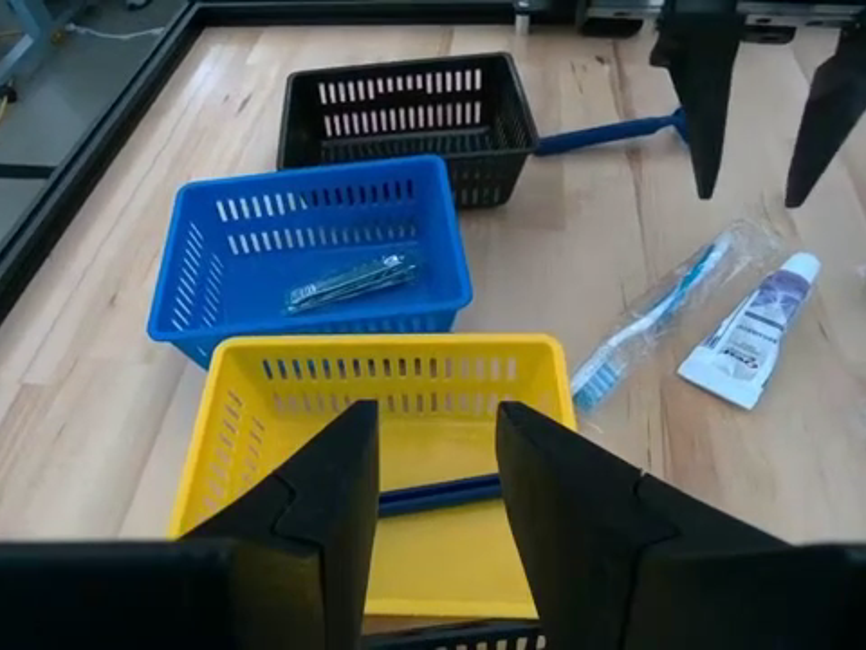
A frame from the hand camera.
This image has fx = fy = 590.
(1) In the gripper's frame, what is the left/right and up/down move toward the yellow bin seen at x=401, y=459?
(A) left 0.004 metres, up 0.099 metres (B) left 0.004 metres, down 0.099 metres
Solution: B
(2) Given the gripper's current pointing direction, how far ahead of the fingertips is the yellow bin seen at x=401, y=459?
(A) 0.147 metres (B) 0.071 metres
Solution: A
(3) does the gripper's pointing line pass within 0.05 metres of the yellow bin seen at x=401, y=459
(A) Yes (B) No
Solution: B
